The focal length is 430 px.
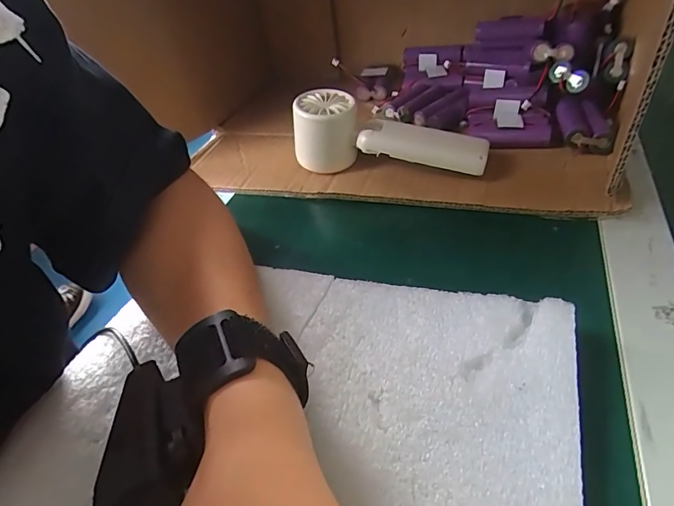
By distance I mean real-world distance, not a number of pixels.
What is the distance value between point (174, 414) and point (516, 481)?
0.473 feet

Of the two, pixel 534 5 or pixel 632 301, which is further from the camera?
pixel 534 5

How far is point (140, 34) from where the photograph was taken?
1.894ft

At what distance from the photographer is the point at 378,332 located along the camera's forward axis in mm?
242

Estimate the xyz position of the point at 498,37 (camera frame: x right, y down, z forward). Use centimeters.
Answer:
(16.9, -22.5, 44.6)

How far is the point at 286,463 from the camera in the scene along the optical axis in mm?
142

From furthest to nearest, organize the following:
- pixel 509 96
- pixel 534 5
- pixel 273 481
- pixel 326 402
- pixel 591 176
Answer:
pixel 534 5 > pixel 509 96 > pixel 591 176 > pixel 326 402 > pixel 273 481

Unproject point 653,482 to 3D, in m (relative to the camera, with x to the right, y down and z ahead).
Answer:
(0.133, 0.096, 0.180)

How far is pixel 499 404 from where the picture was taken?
19.9cm

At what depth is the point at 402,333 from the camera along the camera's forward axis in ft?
0.78

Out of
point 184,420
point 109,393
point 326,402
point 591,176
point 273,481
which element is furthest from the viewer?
point 591,176

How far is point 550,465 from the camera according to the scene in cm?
17.9

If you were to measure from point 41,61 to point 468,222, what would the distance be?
288mm

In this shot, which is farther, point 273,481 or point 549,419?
point 549,419

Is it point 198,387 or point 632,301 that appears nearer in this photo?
point 198,387

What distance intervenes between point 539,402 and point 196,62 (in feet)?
1.97

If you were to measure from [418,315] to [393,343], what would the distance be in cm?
2.4

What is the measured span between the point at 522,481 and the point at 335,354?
0.10m

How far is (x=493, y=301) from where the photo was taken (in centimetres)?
24.2

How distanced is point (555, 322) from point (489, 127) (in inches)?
8.43

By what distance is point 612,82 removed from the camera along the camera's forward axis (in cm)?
37.2

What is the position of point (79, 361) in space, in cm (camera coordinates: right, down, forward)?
(-15.7, 6.6, 26.1)

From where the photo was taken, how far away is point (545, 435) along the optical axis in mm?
186
